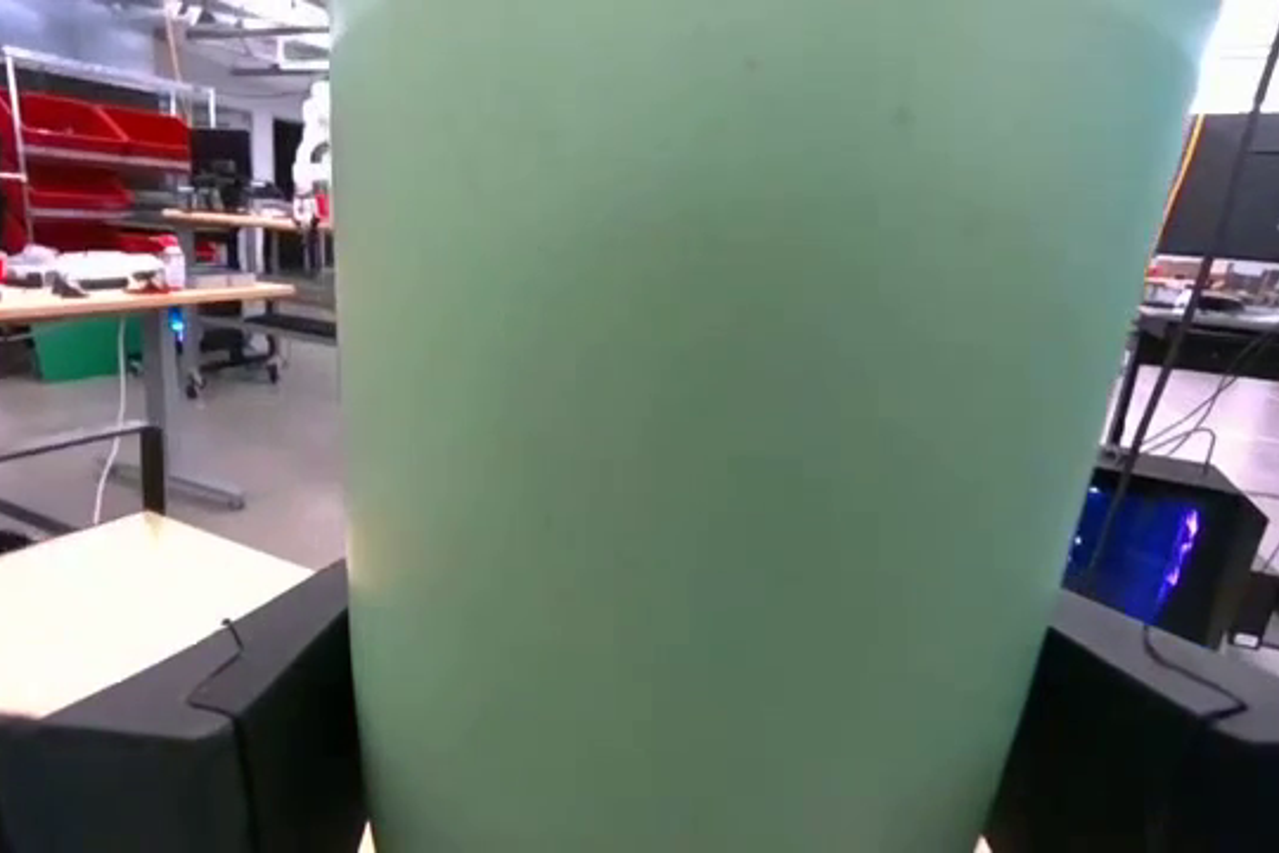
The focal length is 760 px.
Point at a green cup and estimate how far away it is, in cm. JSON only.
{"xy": [707, 380], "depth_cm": 4.9}
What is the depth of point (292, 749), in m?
0.068
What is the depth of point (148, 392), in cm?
264.9
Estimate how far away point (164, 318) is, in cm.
257.7
